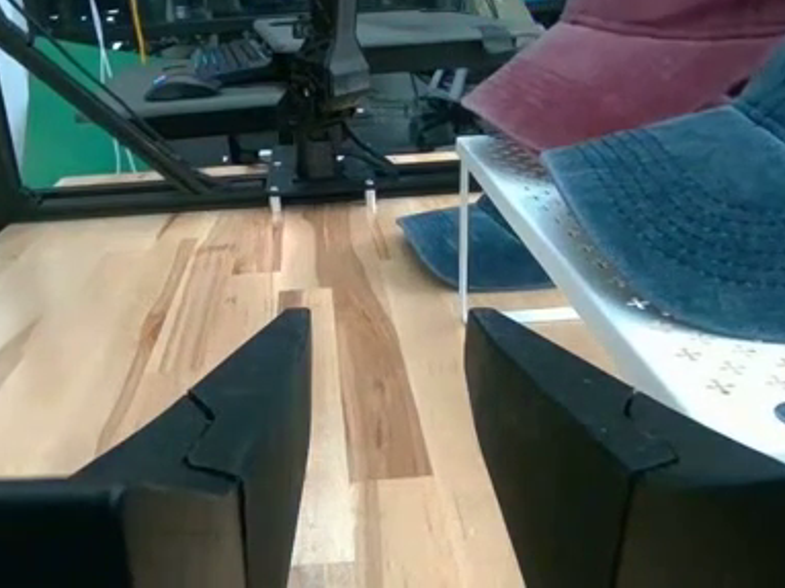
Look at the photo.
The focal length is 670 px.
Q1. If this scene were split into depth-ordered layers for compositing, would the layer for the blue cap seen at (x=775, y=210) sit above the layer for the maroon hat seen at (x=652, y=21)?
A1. yes

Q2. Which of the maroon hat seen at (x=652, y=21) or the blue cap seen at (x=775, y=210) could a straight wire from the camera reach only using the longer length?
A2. the maroon hat

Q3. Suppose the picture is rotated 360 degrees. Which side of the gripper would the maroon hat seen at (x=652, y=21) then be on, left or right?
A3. right

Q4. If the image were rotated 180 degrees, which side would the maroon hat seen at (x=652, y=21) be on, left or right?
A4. left

